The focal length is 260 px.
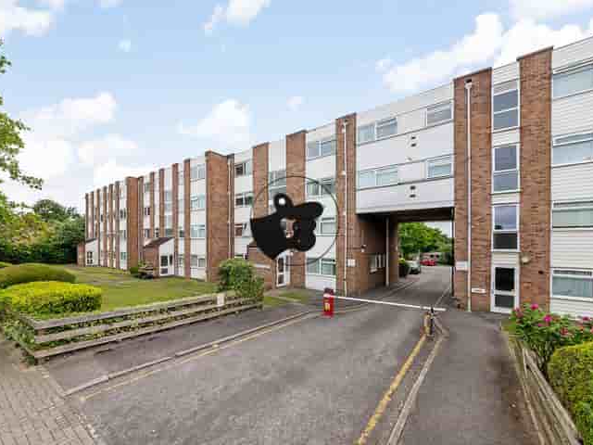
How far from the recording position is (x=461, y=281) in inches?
506

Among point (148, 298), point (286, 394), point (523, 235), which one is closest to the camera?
point (286, 394)

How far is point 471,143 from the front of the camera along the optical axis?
12654mm

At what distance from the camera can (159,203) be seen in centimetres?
2779

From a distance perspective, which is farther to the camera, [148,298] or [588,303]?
[148,298]

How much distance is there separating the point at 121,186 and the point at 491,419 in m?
38.5

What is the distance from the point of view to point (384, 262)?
19873 mm

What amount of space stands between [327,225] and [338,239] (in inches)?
50.0

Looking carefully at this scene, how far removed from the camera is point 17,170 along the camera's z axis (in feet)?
34.8

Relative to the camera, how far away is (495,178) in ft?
39.9

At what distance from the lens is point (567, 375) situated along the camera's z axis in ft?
12.4

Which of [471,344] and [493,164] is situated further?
[493,164]

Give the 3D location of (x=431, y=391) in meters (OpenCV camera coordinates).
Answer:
(2.73, 3.44, 5.35)

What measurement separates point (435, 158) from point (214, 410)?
14.1m

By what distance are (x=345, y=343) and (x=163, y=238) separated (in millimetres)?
23799

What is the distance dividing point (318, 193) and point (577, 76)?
41.7 feet

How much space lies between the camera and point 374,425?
14.1 feet

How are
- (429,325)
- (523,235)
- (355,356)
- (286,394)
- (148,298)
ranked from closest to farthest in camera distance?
(286,394), (355,356), (429,325), (523,235), (148,298)

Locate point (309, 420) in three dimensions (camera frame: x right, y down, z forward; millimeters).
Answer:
(199, 3309, 4374)

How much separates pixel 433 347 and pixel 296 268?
1149 cm

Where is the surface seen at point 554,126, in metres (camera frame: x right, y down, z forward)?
(10.70, -4.00, 10.98)

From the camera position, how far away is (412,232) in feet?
121

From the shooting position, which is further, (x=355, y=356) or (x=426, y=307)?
(x=426, y=307)
